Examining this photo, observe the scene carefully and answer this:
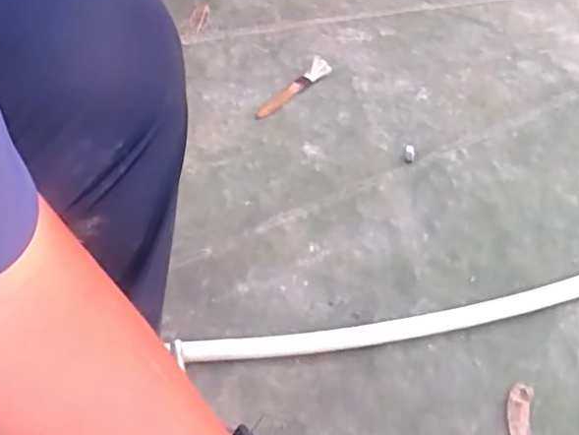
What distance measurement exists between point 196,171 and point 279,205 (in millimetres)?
136

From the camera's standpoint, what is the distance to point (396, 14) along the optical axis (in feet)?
3.613

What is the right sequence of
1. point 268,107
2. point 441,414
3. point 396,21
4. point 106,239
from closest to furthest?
point 106,239 < point 441,414 < point 268,107 < point 396,21

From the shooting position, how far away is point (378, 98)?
0.960 meters

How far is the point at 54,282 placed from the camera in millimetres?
277

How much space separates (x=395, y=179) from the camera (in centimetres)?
84.7

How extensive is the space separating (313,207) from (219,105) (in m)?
0.252

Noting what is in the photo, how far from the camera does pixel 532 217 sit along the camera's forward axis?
781 millimetres

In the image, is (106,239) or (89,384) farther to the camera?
(106,239)

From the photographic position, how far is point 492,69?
0.983 m

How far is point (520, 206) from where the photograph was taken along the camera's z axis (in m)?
0.796

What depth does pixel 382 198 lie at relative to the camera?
828 mm

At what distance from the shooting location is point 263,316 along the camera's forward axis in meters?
0.721

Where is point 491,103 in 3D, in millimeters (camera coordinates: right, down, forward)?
(297, -170, 930)

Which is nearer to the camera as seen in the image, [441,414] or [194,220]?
[441,414]

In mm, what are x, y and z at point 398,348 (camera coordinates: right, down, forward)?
(115, 137, 690)

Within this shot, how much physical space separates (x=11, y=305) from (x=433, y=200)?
0.625m

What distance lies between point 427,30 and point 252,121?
0.366 metres

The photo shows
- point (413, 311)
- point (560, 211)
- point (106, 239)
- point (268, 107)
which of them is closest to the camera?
point (106, 239)

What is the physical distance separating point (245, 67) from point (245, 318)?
0.484 meters

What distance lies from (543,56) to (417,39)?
0.649 ft

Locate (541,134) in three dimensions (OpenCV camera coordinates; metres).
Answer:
(0.351, -0.118, 0.886)

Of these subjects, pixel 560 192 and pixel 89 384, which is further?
pixel 560 192
